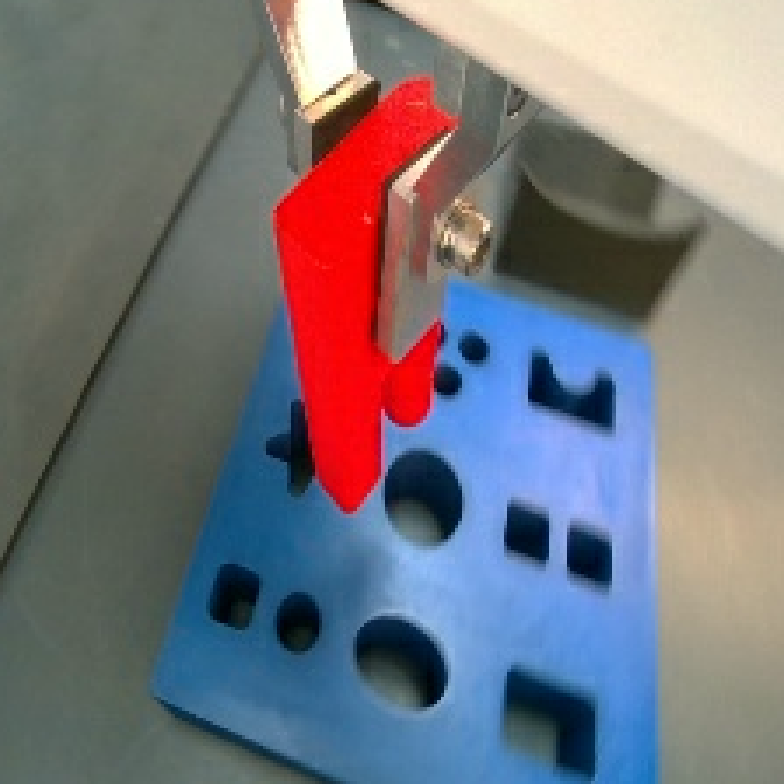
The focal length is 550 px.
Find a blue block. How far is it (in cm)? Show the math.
Location: (519, 645)
Opposite edges: (223, 481), (651, 623)
Span in the image = sqrt((651 - 223)^2 + (623 - 481)^2) = 451 px
True span: about 22.3 cm
Distance = focal length * true span / span in the image = 550 * 22.3 / 451 = 27.2 cm
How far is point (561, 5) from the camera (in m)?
0.067
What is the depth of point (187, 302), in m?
0.403
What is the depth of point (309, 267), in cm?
12.3
